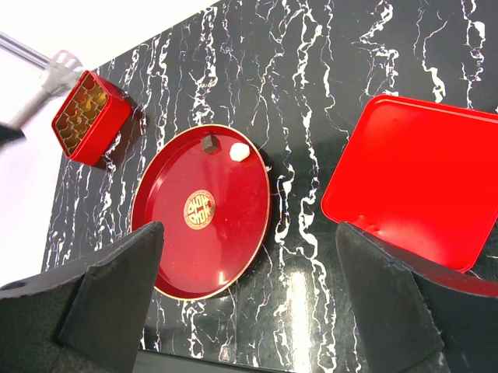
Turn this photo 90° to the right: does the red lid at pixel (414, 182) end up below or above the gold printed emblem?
below
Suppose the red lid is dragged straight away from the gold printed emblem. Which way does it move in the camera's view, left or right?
right
